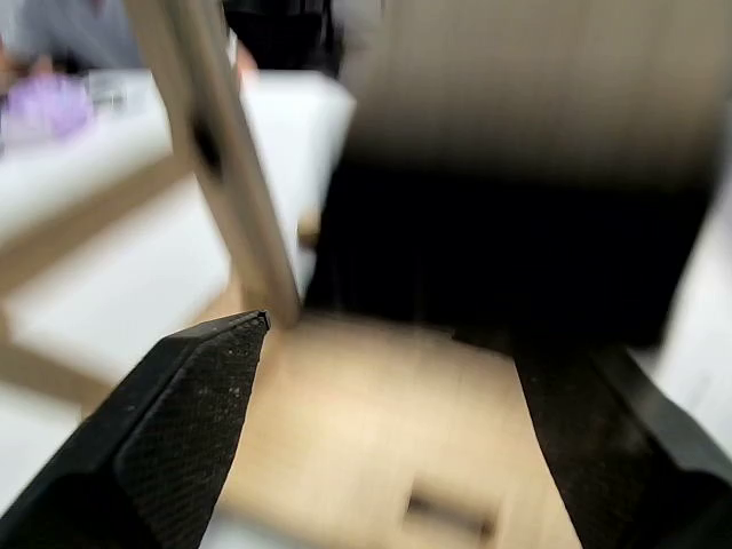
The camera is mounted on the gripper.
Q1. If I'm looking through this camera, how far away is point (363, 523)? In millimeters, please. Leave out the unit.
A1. 149

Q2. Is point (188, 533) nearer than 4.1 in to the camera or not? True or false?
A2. true

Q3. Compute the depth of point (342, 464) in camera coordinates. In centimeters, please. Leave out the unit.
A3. 16.6

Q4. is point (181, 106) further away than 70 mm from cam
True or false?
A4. true

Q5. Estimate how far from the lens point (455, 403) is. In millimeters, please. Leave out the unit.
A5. 185

